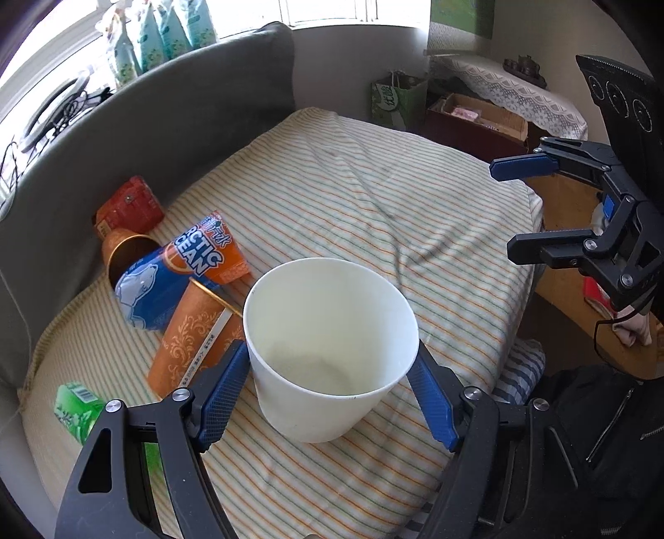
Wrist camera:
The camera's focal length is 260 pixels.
In three-dimensional space, how far apart are the striped cushion at (373, 198) and point (394, 268)?
Answer:
3.8 inches
Find a white cup. Give the pixel, then the depth in inches.
Answer:
(328, 353), 6.0 inches
